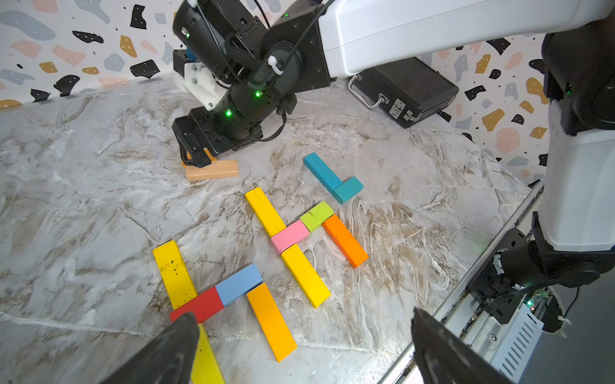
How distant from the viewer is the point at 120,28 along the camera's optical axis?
44.4cm

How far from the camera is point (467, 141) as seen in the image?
588 millimetres

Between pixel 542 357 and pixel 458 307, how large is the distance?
0.138m

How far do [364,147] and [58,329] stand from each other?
572mm

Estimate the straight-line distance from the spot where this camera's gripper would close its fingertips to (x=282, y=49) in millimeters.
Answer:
207

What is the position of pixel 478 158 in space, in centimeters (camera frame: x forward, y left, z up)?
(55.9, -45.4, 10.0)

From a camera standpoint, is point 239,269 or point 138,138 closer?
point 239,269

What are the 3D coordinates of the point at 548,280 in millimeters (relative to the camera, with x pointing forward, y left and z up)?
(327, -372, -115)

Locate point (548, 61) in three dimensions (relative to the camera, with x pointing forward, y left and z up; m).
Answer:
(0.197, -0.224, 0.119)

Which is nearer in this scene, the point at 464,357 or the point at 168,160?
the point at 464,357

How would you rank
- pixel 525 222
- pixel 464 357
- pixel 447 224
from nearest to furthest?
pixel 464 357 → pixel 447 224 → pixel 525 222

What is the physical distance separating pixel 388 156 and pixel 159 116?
1.672ft

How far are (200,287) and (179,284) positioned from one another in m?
0.028

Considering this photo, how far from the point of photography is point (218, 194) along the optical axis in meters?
0.385

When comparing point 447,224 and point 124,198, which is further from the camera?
point 447,224

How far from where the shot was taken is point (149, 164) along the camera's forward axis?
0.392 meters

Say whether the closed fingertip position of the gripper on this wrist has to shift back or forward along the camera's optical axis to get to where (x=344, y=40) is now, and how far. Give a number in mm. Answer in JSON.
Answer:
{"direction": "forward", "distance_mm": 86}

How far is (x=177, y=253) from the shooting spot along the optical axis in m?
0.312

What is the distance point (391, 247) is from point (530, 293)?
26.6 cm

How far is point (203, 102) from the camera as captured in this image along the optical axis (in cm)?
30.6

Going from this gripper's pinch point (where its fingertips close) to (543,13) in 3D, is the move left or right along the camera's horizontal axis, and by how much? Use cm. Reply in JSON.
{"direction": "right", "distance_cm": 15.6}

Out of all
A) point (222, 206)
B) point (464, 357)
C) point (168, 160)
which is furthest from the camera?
point (168, 160)

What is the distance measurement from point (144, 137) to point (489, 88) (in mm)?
826

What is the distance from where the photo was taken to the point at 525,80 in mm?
510

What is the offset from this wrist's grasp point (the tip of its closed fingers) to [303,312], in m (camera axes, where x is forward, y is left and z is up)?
(0.218, 0.001, -0.103)

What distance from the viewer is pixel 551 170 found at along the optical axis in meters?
0.245

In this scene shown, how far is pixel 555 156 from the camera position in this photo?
227mm
